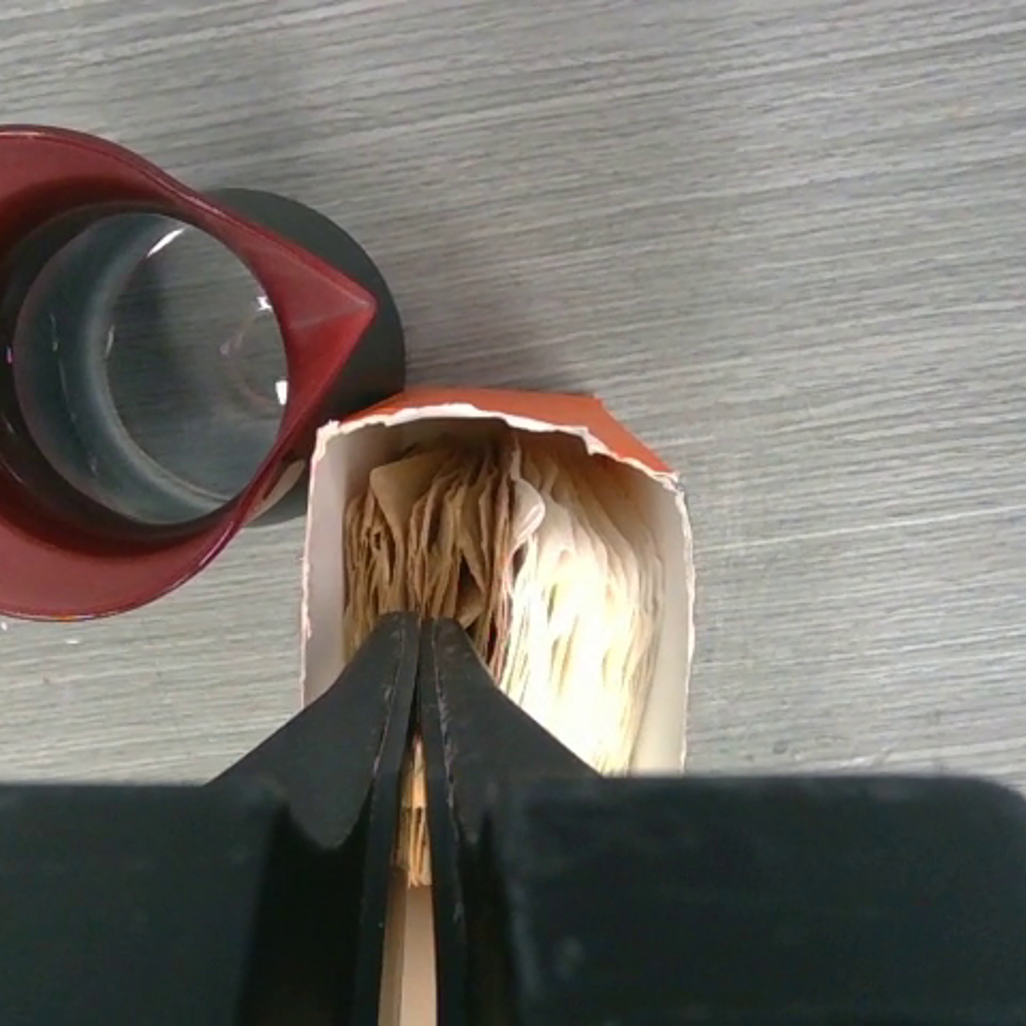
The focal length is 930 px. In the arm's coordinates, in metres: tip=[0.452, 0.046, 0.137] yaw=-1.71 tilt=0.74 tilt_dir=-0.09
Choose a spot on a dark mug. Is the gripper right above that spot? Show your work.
Dark mug: pixel (95, 336)
Going straight down, the gripper lands at: (440, 530)
Offset right in the picture ≈ -0.096 m
Offset up in the picture ≈ 0.055 m
Picture right, in the arm's axes = (cos(yaw), sin(yaw)) = (cos(-1.71), sin(-1.71)) = (-0.139, -0.990)
Picture up, in the arm's axes = (-sin(yaw), cos(yaw)) = (0.990, -0.139)
Move = offset right × picture right + offset up × picture up = -0.096 × (-0.139, -0.990) + 0.055 × (0.990, -0.139) = (0.068, 0.087) m
Goal = tip + move = (0.452, 0.046) + (0.068, 0.087) = (0.520, 0.133) m
Distance to move = √(0.068² + 0.087²) = 0.110 m
Lined up (within 0.02 m)? 0.110 ≥ 0.02, so no
